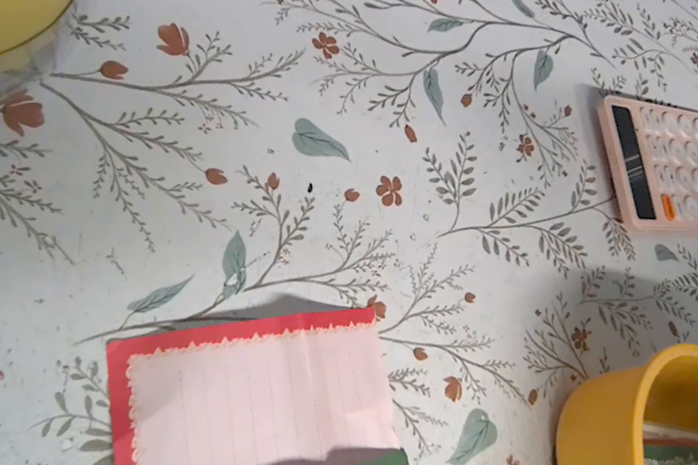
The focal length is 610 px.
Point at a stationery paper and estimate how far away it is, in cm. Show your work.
Location: (231, 399)
Endpoints: (114, 454), (392, 412)
Span in pixels = √((392 − 114)² + (454 − 412)²) = 281 px
True span ≈ 12.0 cm
Distance = focal length × true span ÷ span in pixels = 610 × 12.0 ÷ 281 = 26.0 cm
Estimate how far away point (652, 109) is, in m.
0.42
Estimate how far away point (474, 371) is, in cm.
31.6
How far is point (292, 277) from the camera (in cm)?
28.3
